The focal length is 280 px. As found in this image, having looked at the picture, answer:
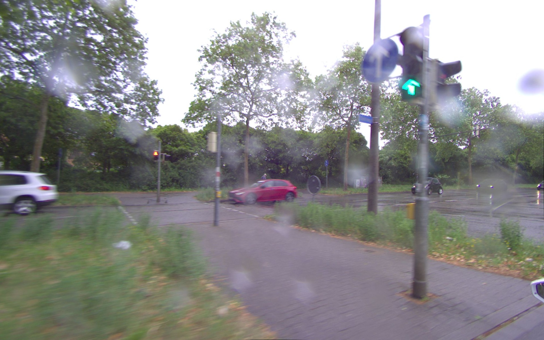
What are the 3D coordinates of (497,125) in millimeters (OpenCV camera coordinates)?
(28604, -5750, 35691)

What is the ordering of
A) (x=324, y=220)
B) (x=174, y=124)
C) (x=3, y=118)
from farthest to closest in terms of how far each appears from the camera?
1. (x=174, y=124)
2. (x=3, y=118)
3. (x=324, y=220)

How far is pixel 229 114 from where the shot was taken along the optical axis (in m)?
22.3

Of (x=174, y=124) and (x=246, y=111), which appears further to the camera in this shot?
(x=174, y=124)

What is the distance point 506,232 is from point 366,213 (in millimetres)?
2809

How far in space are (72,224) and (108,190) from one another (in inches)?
557

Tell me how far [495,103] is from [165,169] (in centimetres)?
4083

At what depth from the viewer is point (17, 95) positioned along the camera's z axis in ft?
46.6

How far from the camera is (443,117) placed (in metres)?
30.3

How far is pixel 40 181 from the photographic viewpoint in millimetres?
11157

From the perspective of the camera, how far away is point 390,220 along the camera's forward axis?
23.3ft

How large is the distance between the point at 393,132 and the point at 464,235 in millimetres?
25919

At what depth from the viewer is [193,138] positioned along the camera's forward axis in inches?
1057

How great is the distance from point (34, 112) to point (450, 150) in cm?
4446

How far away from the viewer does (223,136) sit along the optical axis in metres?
26.7

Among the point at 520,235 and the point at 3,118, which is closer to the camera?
the point at 520,235

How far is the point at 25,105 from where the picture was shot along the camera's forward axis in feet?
56.6

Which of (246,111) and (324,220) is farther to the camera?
(246,111)

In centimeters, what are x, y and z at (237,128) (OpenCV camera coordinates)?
(-354, -402, 2700)

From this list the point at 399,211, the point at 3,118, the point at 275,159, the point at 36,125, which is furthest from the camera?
the point at 275,159

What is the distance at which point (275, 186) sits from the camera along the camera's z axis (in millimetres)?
16918

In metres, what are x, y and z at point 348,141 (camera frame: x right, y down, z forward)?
(8.35, -3.33, 31.26)

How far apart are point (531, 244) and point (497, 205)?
11.6 m
